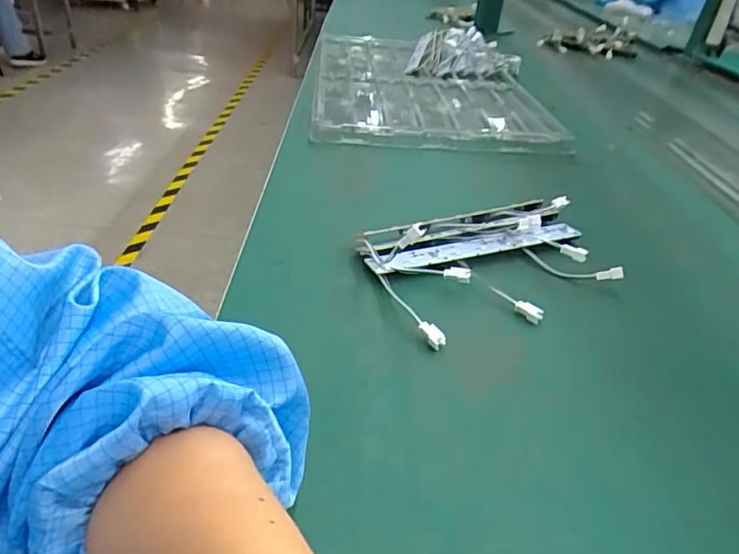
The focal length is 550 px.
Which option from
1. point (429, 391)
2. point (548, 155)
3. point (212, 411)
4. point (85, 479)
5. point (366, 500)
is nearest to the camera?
point (85, 479)

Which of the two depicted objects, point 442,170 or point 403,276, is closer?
point 403,276

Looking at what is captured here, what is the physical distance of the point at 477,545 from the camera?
248mm

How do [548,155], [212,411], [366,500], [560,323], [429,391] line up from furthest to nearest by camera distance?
[548,155], [560,323], [429,391], [366,500], [212,411]

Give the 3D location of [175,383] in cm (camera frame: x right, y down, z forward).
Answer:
(-6.8, 3.7, 19.5)

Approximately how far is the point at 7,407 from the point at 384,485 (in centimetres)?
16.7

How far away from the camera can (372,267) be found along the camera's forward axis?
41.8 centimetres

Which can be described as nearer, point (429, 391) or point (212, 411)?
point (212, 411)

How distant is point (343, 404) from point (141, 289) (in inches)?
5.26

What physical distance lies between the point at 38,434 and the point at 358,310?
0.224 meters

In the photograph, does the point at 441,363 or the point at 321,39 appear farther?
the point at 321,39

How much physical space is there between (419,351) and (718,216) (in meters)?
0.330

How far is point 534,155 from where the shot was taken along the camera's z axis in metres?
0.665

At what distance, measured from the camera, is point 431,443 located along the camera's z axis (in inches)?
11.48

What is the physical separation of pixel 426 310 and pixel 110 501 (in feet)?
0.829

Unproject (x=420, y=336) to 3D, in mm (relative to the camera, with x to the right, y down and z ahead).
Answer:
(34, 39, 362)

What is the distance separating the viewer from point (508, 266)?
17.34 inches

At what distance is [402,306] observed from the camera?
1.259 feet

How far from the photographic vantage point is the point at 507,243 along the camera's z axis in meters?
0.462

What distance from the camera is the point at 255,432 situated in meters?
0.225

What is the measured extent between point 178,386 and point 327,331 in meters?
0.188

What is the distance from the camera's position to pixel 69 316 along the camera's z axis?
224mm

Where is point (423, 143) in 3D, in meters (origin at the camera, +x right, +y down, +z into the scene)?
(0.063, -0.157, 0.651)
